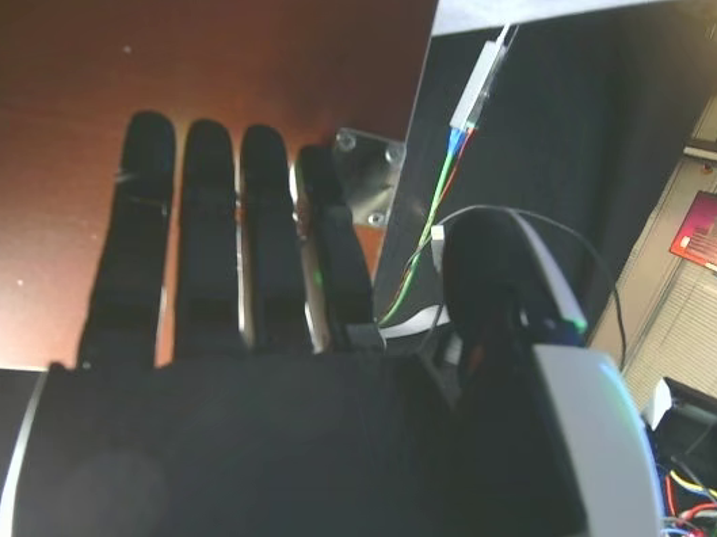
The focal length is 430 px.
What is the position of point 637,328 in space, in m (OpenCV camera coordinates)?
(1.976, 0.423, 2.980)

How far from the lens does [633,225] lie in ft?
3.913

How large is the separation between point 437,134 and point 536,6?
1.473 feet

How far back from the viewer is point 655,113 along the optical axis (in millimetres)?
1107

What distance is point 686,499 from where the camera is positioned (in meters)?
0.368

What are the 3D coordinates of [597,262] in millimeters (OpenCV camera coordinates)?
(639, -17, 1151)

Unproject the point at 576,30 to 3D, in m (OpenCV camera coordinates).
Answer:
(0.468, -0.510, 0.943)

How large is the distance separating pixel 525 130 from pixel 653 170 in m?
0.490

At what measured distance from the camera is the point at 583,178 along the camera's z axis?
1.055 meters

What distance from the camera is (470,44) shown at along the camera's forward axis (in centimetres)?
77.5

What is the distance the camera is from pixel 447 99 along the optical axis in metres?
0.795

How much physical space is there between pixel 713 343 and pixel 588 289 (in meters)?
2.025

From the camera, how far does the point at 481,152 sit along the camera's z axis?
2.995 ft

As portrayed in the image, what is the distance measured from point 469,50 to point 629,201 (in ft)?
2.242

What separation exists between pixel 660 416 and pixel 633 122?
35.32 inches

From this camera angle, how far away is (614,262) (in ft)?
3.925

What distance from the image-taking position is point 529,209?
100.8 cm
